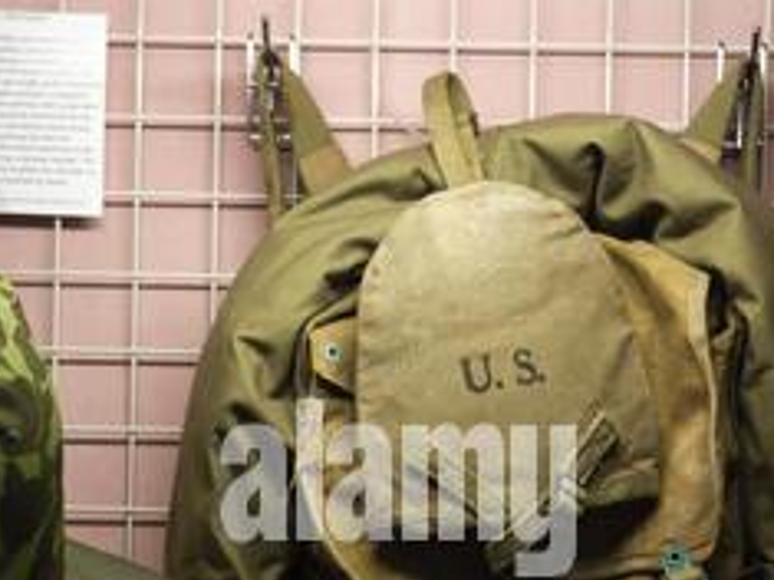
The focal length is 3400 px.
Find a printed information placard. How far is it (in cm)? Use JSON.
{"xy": [41, 113], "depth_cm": 222.1}
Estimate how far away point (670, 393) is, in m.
2.115
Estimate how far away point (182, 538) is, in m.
2.164
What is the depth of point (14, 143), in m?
2.219
